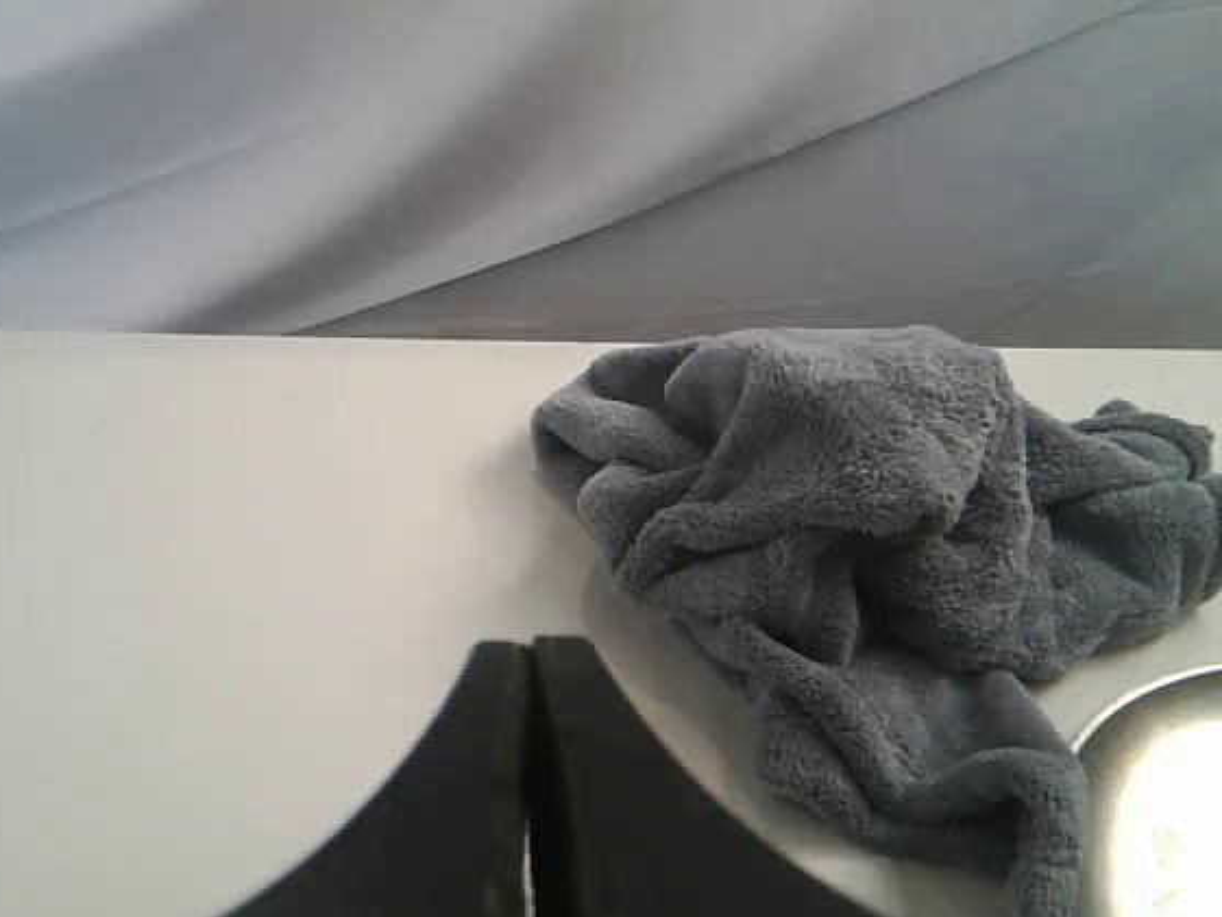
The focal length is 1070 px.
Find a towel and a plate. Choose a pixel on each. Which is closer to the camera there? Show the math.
Towel: at (872, 543), depth ≈ 38.2 cm
Plate: at (1164, 872), depth ≈ 32.4 cm
Comparison: 32.4 < 38.2
Answer: plate
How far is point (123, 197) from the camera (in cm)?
108.2
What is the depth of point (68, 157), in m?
1.06
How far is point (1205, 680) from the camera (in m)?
0.38
